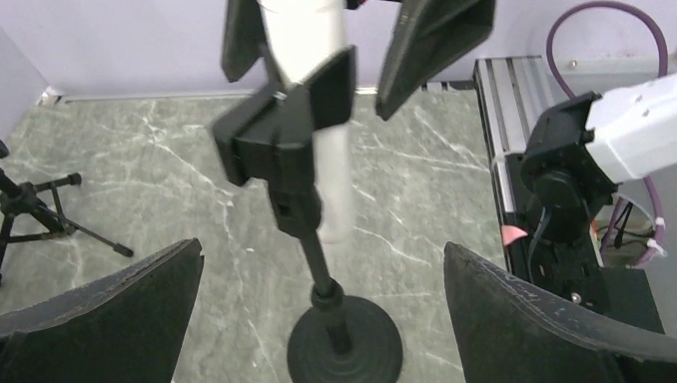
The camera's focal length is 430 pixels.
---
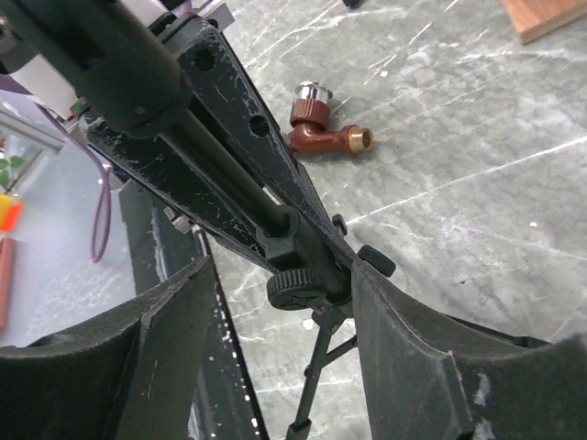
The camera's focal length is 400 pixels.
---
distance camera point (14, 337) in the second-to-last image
I'd estimate 6.7 cm.
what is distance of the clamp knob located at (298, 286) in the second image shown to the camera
Estimated at 13.9 cm.
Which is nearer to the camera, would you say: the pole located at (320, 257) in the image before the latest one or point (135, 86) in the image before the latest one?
That's the pole located at (320, 257) in the image before the latest one.
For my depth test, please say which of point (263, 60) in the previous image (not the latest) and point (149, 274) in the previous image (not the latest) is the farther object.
Point (263, 60) in the previous image (not the latest) sits farther back.
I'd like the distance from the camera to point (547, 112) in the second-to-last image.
39.5 cm, roughly.
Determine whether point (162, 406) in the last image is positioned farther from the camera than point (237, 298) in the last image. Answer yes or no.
no
